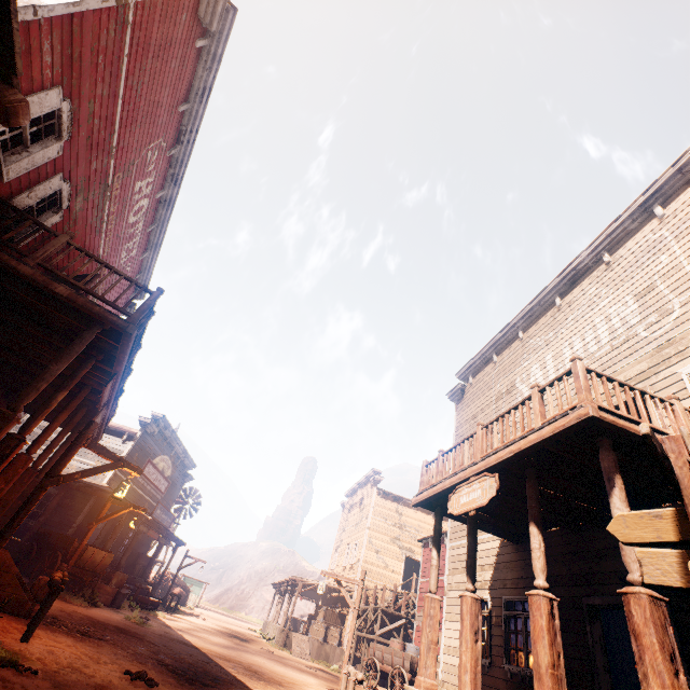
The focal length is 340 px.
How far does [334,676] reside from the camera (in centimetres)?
1641

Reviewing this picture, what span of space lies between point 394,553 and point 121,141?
2837cm

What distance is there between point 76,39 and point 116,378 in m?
6.56

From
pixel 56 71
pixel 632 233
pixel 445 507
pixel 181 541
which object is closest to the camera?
pixel 56 71

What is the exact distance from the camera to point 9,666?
174 inches

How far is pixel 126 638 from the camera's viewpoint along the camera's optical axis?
882 centimetres

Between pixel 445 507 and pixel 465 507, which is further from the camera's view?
pixel 445 507

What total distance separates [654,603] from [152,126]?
14093mm

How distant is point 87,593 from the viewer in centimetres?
1239

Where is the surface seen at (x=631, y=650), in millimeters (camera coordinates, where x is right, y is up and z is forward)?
(9950, -10624, 11992)

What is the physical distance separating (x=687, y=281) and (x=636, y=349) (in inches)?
71.3

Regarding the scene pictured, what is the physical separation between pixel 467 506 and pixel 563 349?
6.85 m

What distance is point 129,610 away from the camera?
14641 mm

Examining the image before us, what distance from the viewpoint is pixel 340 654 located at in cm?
2153

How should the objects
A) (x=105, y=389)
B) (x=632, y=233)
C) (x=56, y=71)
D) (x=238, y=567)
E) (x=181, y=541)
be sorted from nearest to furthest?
(x=56, y=71) < (x=105, y=389) < (x=632, y=233) < (x=181, y=541) < (x=238, y=567)

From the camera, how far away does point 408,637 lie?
70.1 ft

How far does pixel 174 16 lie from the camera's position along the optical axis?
7.69 m

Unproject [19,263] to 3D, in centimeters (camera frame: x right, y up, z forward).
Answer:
(-571, 143, 606)

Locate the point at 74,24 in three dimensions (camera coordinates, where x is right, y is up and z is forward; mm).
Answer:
(-4391, 5215, 5609)

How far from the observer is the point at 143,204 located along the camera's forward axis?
41.2 feet

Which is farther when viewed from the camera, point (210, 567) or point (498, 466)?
point (210, 567)

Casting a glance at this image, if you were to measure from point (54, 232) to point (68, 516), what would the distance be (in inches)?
675

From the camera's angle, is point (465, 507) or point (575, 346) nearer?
point (465, 507)
